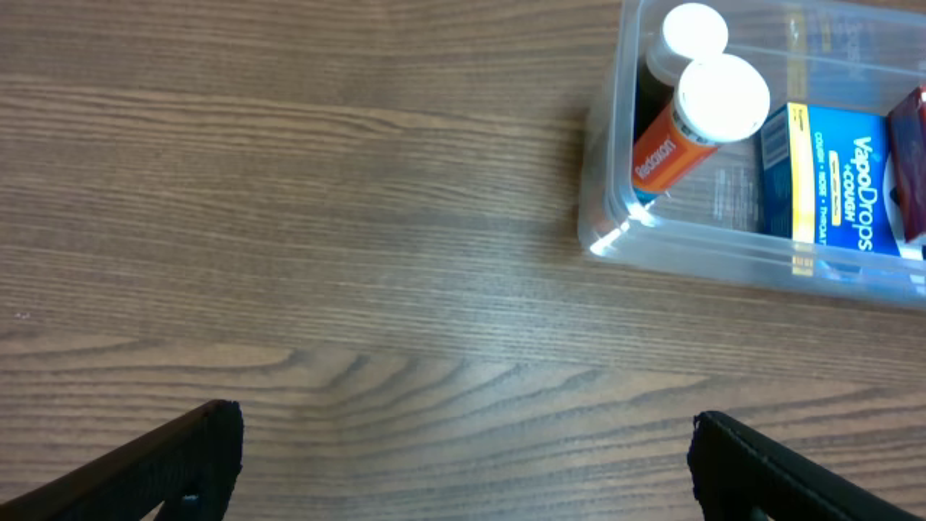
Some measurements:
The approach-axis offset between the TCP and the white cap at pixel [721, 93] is 11.1 centimetres.
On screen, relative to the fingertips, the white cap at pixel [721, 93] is higher.
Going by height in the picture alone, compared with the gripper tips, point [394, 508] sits lower.
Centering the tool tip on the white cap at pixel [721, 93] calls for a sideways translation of 9.4 centimetres to the right.
